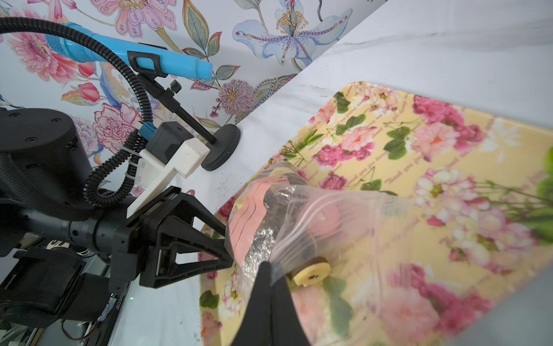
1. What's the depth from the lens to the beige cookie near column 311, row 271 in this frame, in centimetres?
The camera is 13.6 centimetres from the beige cookie near column 311, row 271.
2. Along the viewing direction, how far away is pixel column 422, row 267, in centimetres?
Approximately 12.5 centimetres.
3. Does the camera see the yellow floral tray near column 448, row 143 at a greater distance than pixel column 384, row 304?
Yep
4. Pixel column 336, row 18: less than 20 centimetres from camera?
Nope
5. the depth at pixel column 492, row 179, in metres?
Roughly 0.126 metres from the viewpoint.
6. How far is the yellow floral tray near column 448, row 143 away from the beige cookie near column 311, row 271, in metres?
Best guess: 0.143 metres.
